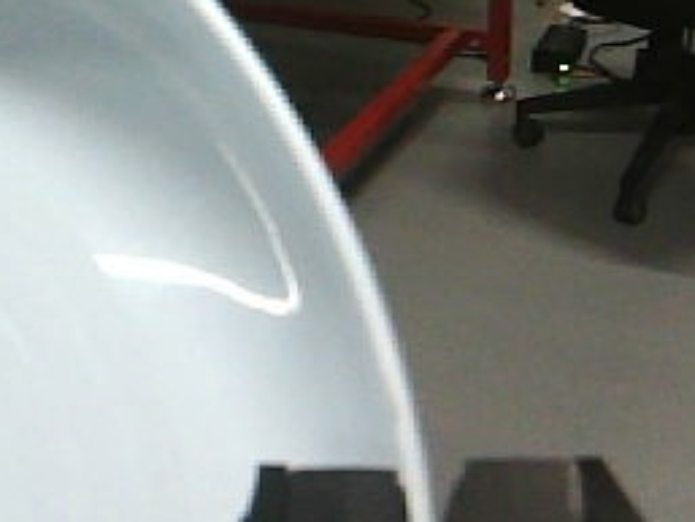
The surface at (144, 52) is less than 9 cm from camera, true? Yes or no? No.
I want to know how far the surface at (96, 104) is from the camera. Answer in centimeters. 16.1
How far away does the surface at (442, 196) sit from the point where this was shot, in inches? 94.6
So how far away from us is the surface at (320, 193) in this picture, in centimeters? 14.3
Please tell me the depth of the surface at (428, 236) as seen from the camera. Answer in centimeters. 227.8
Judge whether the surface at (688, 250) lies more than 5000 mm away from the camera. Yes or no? No.
